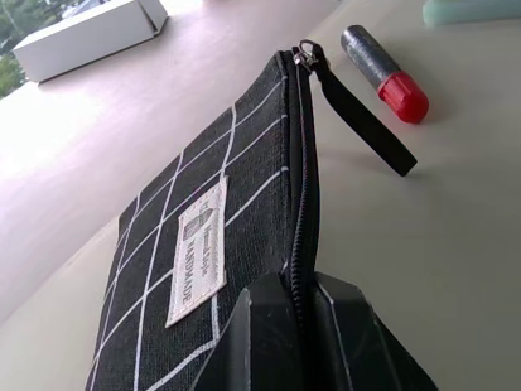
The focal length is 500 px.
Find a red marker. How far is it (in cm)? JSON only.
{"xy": [399, 91], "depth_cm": 22.2}
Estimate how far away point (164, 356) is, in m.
0.139
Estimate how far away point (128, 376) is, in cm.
14.9
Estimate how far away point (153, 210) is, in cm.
21.4
